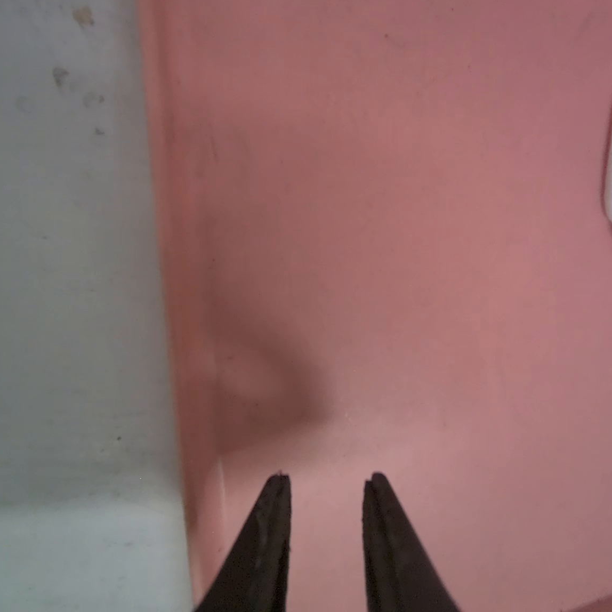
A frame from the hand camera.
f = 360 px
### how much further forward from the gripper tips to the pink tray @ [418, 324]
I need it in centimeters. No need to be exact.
4 cm

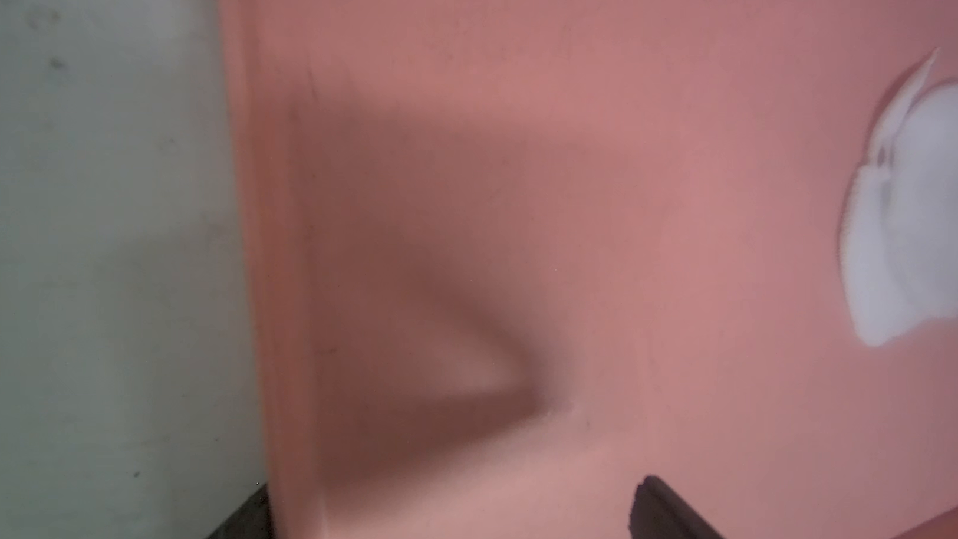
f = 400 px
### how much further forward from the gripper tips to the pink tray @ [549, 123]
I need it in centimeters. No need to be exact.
5 cm

